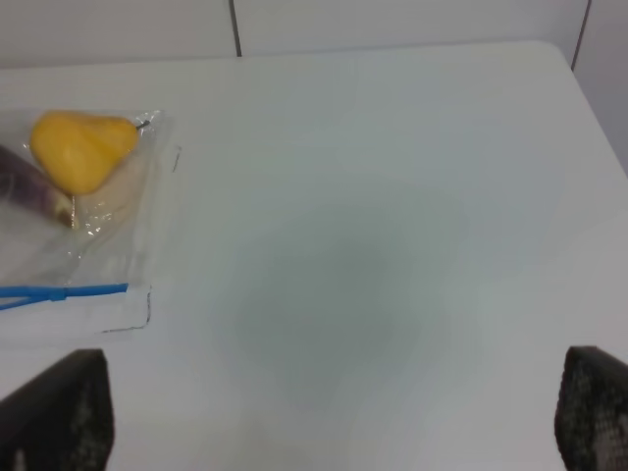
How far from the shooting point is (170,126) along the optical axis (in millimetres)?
629

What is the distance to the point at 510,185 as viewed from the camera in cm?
53.1

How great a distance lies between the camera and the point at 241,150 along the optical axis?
0.59 metres

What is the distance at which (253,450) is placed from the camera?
386mm

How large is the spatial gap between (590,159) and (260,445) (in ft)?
1.28

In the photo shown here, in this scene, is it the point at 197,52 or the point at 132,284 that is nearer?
the point at 132,284

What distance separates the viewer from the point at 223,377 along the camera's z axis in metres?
0.42

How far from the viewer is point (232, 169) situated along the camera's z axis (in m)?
0.57

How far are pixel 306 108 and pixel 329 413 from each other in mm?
349

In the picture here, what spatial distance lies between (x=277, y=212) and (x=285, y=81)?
0.678 feet

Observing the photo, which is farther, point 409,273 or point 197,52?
point 197,52

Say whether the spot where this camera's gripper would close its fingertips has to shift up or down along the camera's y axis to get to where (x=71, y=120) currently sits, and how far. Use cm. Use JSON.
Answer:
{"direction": "up", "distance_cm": 13.5}

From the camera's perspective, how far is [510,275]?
46.5 cm

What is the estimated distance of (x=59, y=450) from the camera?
9.9 cm

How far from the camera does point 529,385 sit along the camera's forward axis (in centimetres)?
40.2

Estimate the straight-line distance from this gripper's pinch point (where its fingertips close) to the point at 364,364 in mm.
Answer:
309

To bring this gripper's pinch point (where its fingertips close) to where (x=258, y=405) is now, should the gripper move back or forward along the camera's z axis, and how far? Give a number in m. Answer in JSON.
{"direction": "forward", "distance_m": 0.286}

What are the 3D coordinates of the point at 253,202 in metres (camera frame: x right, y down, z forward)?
(-0.053, -0.034, 0.541)

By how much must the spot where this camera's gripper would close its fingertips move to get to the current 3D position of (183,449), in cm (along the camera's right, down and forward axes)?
(-8.9, 10.7, 27.0)

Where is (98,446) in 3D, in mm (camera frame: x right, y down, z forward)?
(-41, 39, 114)

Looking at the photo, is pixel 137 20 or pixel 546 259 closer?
pixel 546 259

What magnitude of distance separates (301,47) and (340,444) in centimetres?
48.4

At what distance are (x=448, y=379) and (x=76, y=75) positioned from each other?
0.56m

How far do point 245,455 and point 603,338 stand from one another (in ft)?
0.86

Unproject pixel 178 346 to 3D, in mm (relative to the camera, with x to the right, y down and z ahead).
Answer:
(-100, 80, 443)
